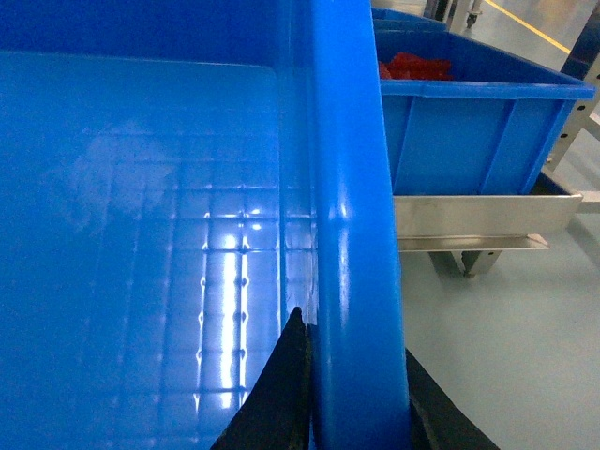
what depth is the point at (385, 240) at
7.6 cm
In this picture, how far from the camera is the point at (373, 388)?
6.8 cm
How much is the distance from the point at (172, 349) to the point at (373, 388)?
17.6 cm
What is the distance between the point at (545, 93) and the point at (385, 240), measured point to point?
53.0 cm
